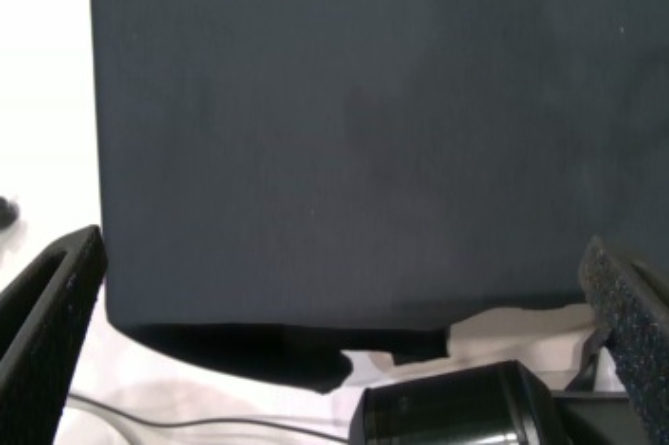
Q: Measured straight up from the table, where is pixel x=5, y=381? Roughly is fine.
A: 31 cm
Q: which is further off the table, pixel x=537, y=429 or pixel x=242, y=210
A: pixel x=537, y=429
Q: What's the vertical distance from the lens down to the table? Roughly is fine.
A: 38 cm
